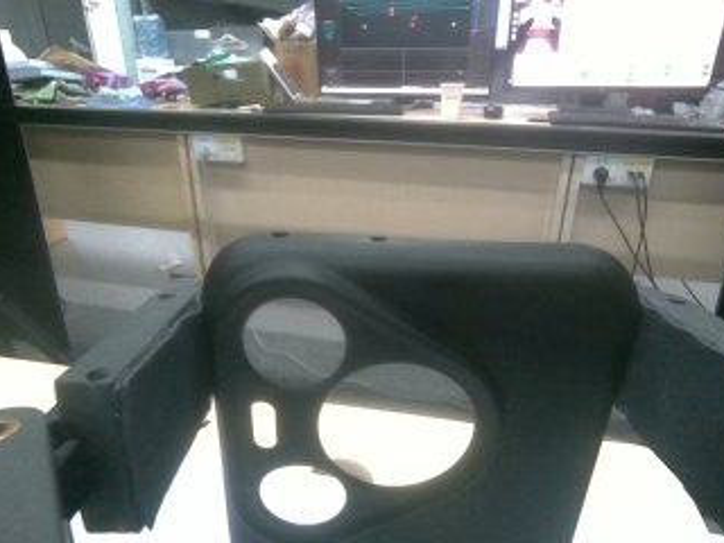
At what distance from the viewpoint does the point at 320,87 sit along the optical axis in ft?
5.746

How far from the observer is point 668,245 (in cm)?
138.3

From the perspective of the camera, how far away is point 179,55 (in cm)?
476.0

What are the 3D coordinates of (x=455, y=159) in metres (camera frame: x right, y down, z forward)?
(0.276, -0.329, 1.442)

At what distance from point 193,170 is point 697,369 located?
1.681 meters

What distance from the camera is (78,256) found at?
2361 millimetres

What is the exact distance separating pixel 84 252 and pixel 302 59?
4.822ft

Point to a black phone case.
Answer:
(419,383)

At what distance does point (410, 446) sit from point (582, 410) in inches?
11.94

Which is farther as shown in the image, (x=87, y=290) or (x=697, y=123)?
(x=87, y=290)

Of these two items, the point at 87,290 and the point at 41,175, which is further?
the point at 87,290

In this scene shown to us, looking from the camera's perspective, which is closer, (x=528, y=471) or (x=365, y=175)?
(x=528, y=471)

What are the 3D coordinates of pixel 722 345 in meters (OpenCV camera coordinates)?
(0.054, 0.011, 0.073)

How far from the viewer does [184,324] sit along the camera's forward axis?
0.084 meters

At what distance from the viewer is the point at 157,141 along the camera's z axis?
159.2 centimetres

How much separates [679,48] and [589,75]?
0.838 ft

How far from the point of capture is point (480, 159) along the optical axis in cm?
142.6

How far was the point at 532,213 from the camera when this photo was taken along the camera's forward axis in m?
1.460
